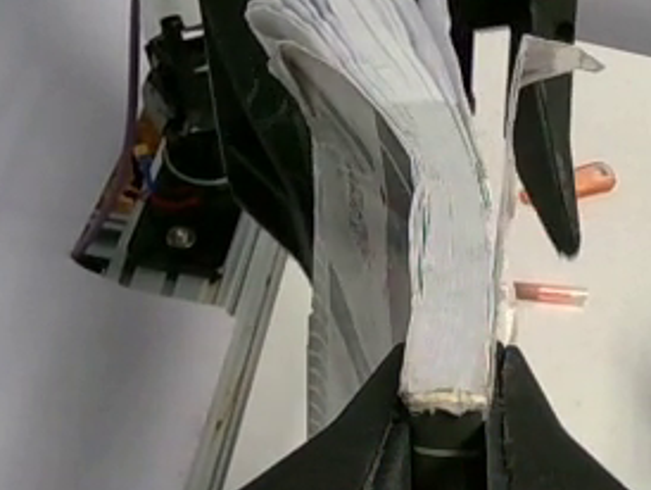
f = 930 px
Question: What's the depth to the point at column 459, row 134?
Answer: About 164 mm

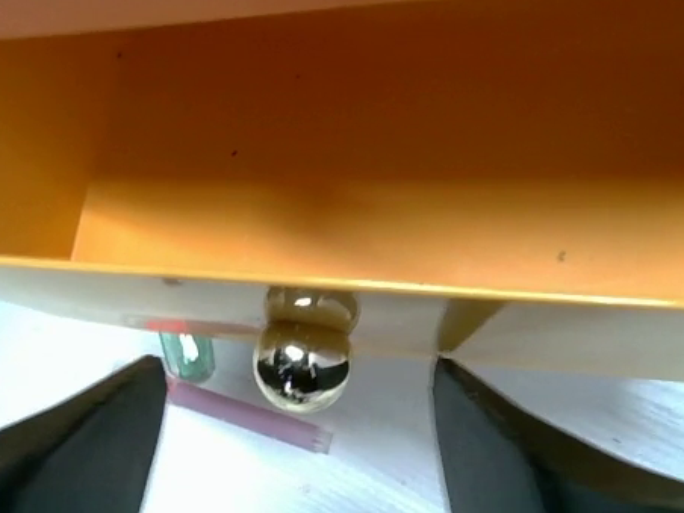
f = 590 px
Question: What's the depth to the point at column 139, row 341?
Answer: About 303 mm

